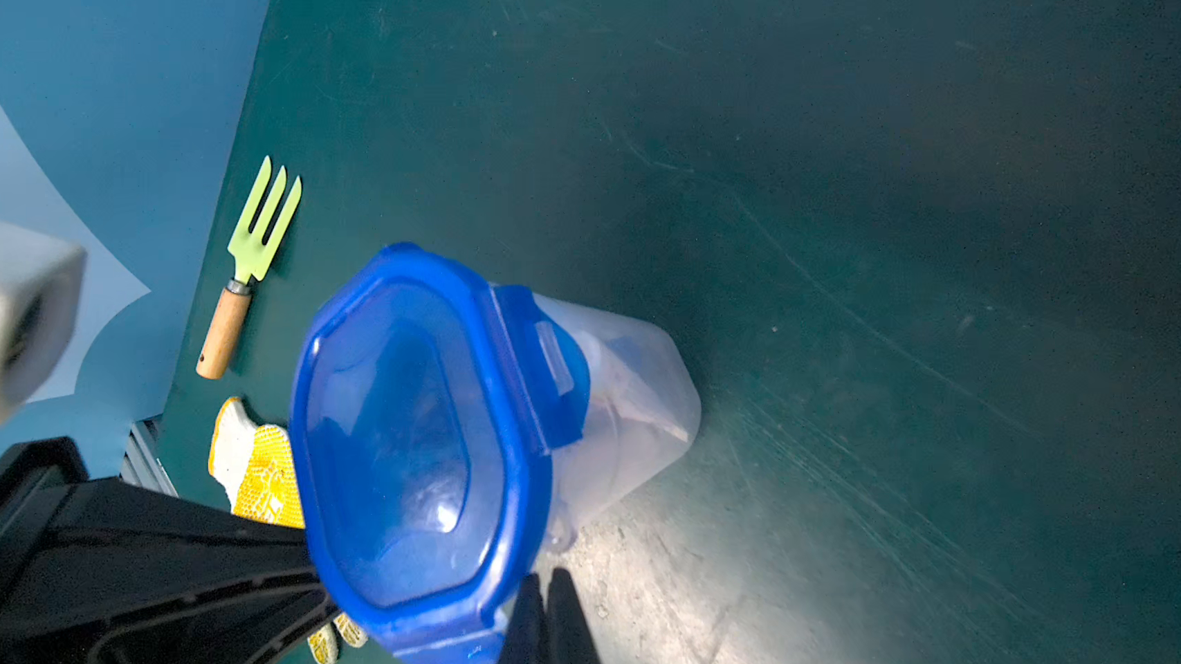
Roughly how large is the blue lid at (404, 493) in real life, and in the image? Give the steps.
Physical size ≈ 8.5 cm
Edges: (357, 621), (483, 280)
Apparent size = √((483 − 357)² + (621 − 280)²) = 364 px
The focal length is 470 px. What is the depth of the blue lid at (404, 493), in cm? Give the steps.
Distance = focal length × physical size / apparent size = 470 × 8.5 / 364 = 11.0 cm
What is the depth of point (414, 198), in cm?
32.2
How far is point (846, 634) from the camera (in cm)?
18.3
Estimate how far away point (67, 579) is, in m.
0.103
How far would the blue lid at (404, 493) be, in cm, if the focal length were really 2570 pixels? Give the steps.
Distance = focal length × physical size / apparent size = 2570 × 8.5 / 364 = 60.0 cm
